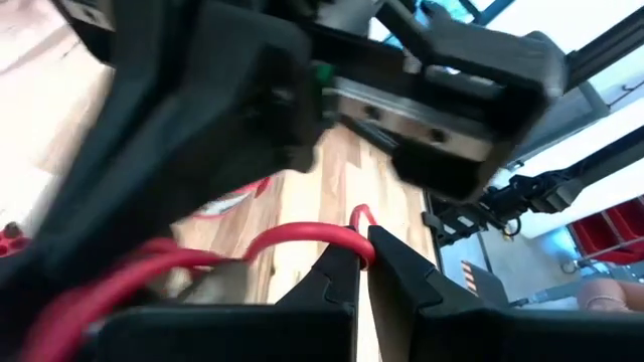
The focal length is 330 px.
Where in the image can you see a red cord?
[302, 231]

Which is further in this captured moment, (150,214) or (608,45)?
(608,45)

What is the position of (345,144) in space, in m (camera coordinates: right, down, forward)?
(0.032, -0.063, 0.513)

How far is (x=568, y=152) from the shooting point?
2.472m

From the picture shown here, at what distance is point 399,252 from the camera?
8.0 cm

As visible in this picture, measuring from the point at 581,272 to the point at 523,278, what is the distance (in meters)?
1.268

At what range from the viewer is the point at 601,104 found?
1043 mm

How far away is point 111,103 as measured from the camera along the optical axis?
0.087m

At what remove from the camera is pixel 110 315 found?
0.267 ft

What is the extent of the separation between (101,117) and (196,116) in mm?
27

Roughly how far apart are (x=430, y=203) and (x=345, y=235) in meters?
0.540

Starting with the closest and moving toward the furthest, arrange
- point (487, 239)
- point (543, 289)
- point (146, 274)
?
1. point (146, 274)
2. point (487, 239)
3. point (543, 289)

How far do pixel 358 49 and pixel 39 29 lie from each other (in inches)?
13.31

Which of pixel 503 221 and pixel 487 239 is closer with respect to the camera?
pixel 503 221

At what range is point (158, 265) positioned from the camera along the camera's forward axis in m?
0.088

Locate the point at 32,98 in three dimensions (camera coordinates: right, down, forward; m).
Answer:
(-0.229, -0.067, 0.252)

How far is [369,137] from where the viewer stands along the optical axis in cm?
55.6

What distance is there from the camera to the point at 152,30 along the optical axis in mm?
87
